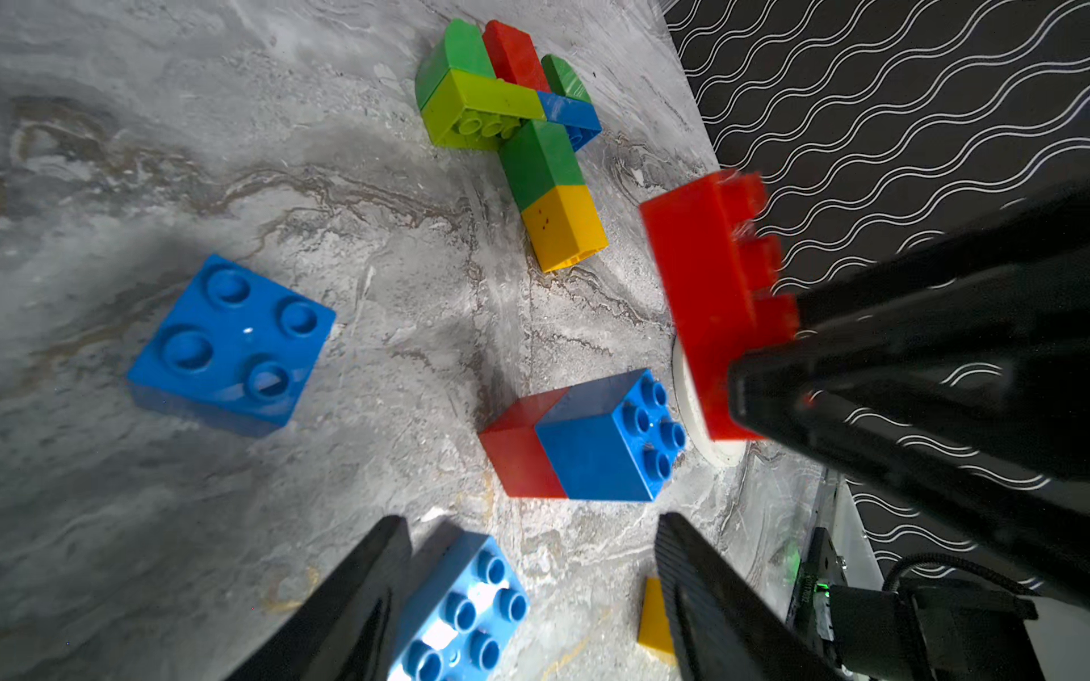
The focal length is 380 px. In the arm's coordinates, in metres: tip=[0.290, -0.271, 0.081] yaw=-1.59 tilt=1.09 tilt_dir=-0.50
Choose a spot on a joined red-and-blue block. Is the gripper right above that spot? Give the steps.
Joined red-and-blue block: pixel (583, 442)
Going straight down, the gripper lands at: (409, 530)
Error right in the picture ≈ 0.034 m
Error up in the picture ≈ 0.027 m
Picture right, in the arm's axes = (cos(yaw), sin(yaw)) = (cos(-1.59), sin(-1.59)) = (-0.019, -1.000)
Picture up, in the arm's axes = (-sin(yaw), cos(yaw)) = (1.000, -0.019)
Move = error right · picture right + error up · picture up = 0.034 · (-0.019, -1.000) + 0.027 · (1.000, -0.019) = (0.026, -0.035) m
Goal = tip + move = (0.290, -0.271) + (0.026, -0.035) = (0.316, -0.306) m
Distance to move = √(0.026² + (-0.035)²) = 0.044 m
Lined up (within 0.02 m)? 0.044 ≥ 0.02, so no
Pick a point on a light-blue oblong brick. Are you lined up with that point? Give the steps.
Light-blue oblong brick: pixel (460, 606)
Going straight down, the gripper lands at: (409, 530)
Error right in the picture ≈ 0.011 m
Error up in the picture ≈ -0.022 m
Picture right, in the arm's axes = (cos(yaw), sin(yaw)) = (cos(-1.59), sin(-1.59)) = (-0.019, -1.000)
Picture up, in the arm's axes = (-sin(yaw), cos(yaw)) = (1.000, -0.019)
Move = error right · picture right + error up · picture up = 0.011 · (-0.019, -1.000) + (-0.022) · (1.000, -0.019) = (-0.022, -0.011) m
Goal = tip + move = (0.290, -0.271) + (-0.022, -0.011) = (0.268, -0.282) m
Distance to move = √((-0.022)² + (-0.011)²) = 0.025 m
Lined up (within 0.02 m)? 0.025 ≥ 0.02, so no
